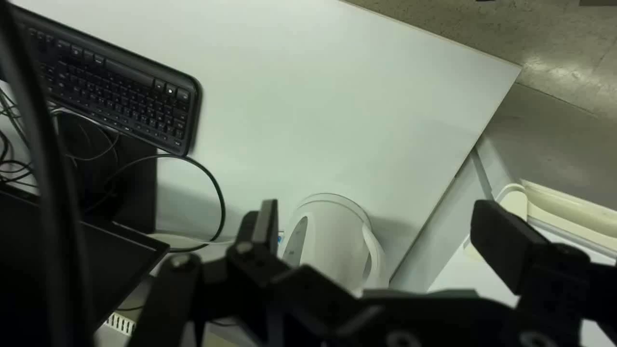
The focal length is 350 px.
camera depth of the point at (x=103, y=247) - 60.4 cm
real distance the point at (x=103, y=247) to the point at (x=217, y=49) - 39.5 cm
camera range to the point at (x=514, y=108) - 83.5 cm
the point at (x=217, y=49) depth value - 62.9 cm
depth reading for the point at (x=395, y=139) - 60.1 cm
